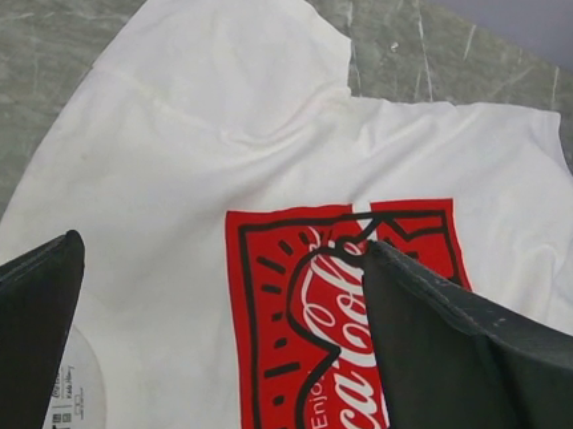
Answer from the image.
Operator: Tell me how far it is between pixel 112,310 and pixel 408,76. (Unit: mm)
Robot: 391 mm.
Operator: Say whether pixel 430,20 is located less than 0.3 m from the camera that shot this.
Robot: No.
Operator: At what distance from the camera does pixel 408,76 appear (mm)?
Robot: 561 mm.
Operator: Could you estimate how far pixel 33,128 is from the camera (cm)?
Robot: 35.1 cm.
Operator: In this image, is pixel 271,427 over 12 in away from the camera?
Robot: Yes.
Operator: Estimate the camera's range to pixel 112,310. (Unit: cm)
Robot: 34.6 cm.
